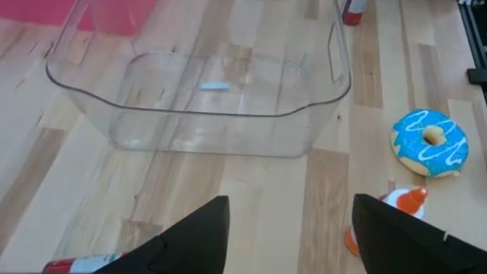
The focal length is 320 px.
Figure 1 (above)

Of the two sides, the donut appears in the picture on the right.
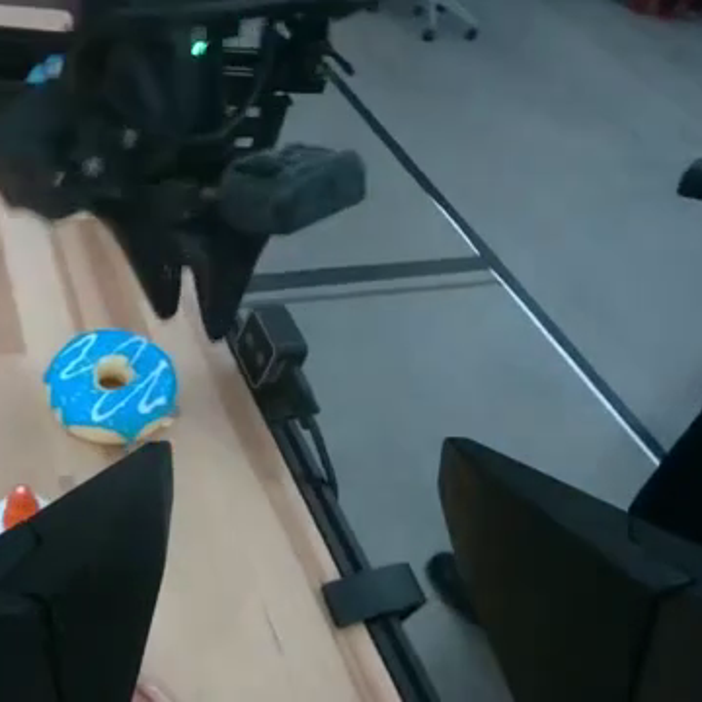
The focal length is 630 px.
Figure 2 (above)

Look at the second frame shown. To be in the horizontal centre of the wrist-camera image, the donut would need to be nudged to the right.
